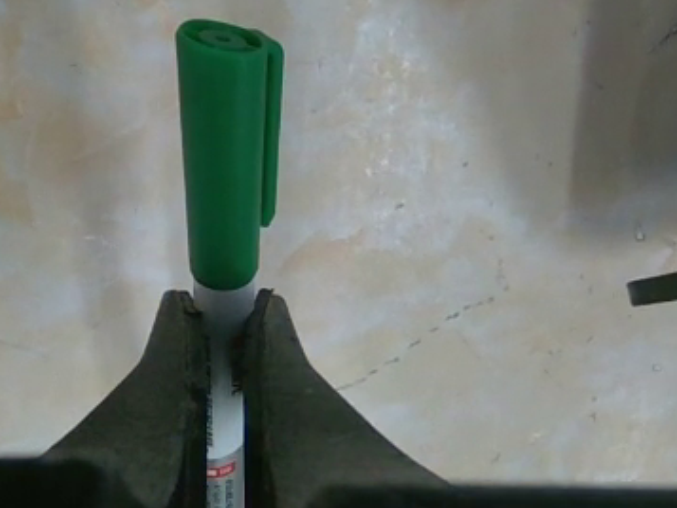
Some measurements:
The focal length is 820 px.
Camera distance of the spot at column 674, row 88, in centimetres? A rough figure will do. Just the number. 21
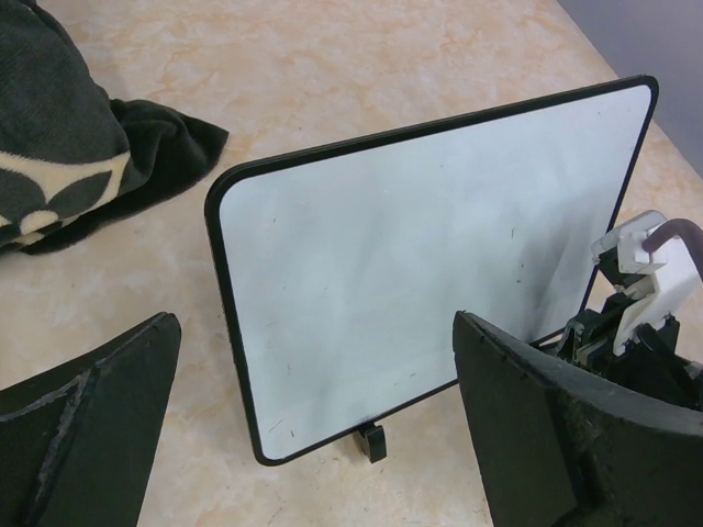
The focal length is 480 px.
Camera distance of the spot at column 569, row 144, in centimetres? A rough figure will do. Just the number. 30
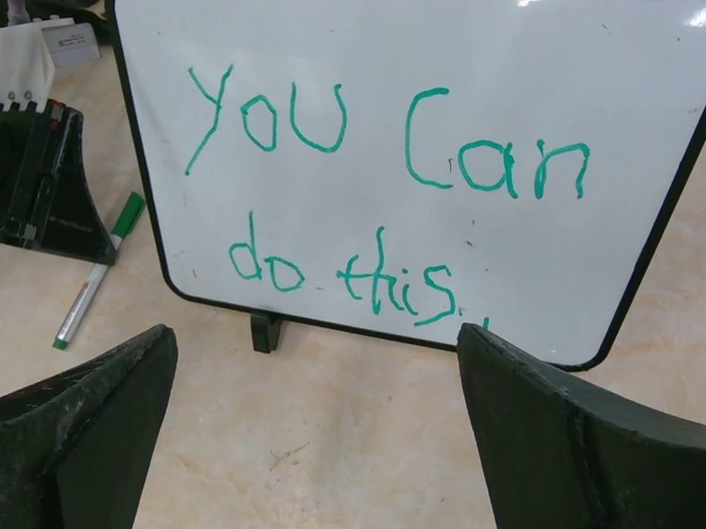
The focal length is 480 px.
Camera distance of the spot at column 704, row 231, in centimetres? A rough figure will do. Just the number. 37
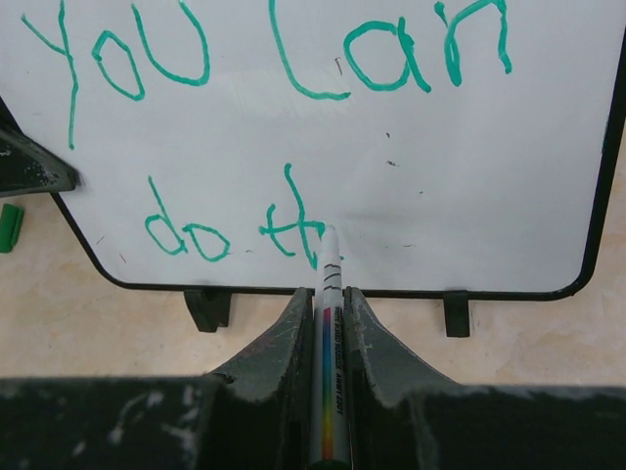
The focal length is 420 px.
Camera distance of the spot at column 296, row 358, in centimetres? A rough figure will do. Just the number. 8
